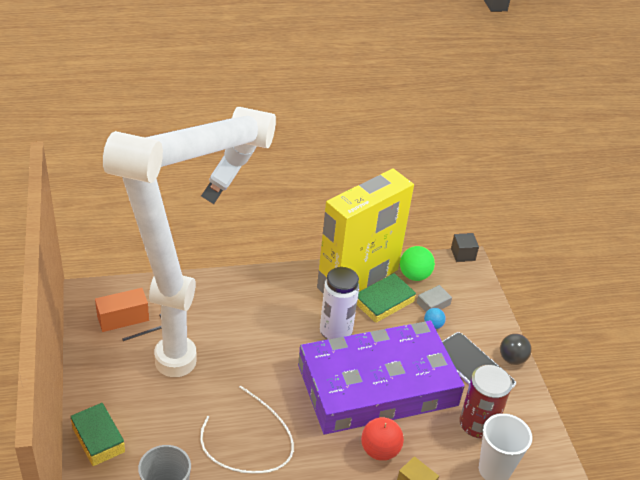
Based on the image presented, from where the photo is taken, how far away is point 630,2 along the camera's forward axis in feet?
14.381

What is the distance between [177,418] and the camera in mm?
1565

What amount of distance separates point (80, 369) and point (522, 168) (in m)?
2.160

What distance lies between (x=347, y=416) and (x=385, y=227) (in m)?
0.374

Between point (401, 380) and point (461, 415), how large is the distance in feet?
0.385

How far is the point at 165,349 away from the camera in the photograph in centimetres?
160.4

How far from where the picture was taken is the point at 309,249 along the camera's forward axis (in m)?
2.995

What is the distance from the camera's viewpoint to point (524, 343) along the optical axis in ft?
5.491

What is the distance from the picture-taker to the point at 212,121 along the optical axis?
3.456 meters

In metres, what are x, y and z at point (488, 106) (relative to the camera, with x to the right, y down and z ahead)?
(0.658, -0.521, 3.664)

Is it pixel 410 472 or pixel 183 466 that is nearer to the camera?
pixel 183 466

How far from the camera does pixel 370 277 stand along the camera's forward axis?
1.807 meters

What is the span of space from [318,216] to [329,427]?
1.610 metres

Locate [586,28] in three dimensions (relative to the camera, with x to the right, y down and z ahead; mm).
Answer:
(1185, -941, 4172)

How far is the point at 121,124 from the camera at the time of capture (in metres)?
3.401

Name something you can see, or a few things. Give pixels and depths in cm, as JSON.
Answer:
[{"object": "block", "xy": [464, 247], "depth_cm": 186.7}, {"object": "ball", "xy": [515, 349], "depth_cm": 166.9}]

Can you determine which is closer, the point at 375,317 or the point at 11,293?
the point at 375,317

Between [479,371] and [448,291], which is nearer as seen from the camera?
[479,371]
